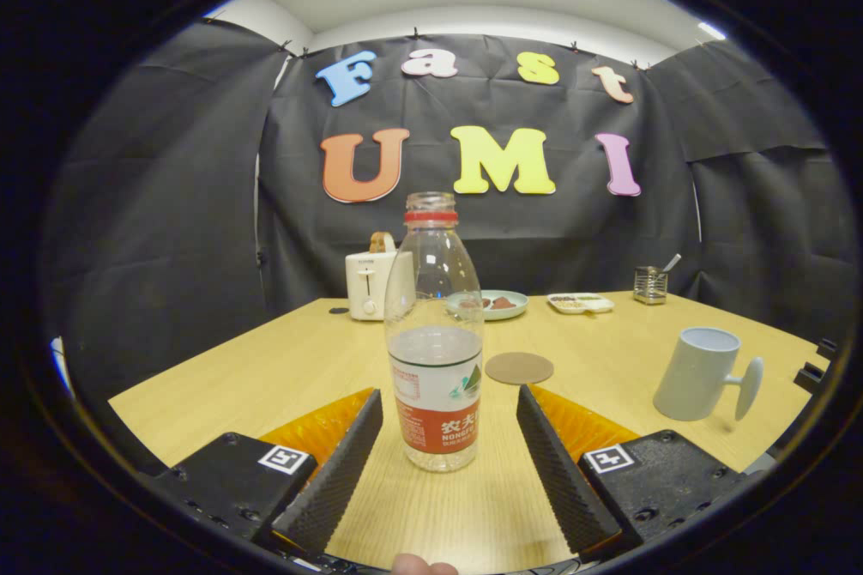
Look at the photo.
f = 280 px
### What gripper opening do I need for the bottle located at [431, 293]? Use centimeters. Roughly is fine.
I'd estimate 6 centimeters.

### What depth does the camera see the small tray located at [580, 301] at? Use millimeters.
681 millimeters from the camera.

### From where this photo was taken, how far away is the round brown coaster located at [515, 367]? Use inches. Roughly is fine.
Depth: 15 inches.

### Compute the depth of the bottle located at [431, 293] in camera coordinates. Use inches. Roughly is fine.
The depth is 6 inches.

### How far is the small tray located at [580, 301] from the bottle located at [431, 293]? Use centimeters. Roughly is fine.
Looks like 64 centimeters.

